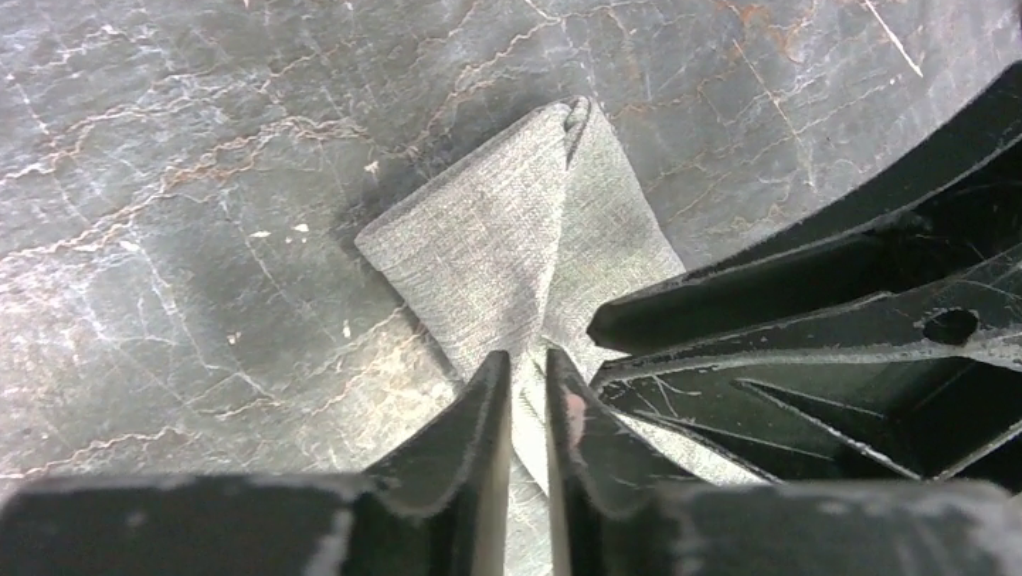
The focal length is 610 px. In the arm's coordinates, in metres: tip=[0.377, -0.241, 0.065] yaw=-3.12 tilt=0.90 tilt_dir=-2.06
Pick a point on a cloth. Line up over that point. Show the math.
Cloth: at (522, 241)
Where the gripper would land: (463, 338)
Error right in the picture: about 0.017 m
Error up in the picture: about 0.028 m
Picture right, in the arm's axes = (cos(yaw), sin(yaw)) = (cos(-3.12), sin(-3.12)) = (-1.000, -0.022)
Picture up, in the arm's axes = (-sin(yaw), cos(yaw)) = (0.022, -1.000)
Move = error right * picture right + error up * picture up = 0.017 * (-1.000, -0.022) + 0.028 * (0.022, -1.000) = (-0.016, -0.028) m
Goal = tip + move = (0.377, -0.241) + (-0.016, -0.028) = (0.361, -0.269) m
Distance to move = sqrt((-0.016)^2 + (-0.028)^2) = 0.032 m
Lined up already (within 0.02 m)? 0.032 >= 0.02, so no
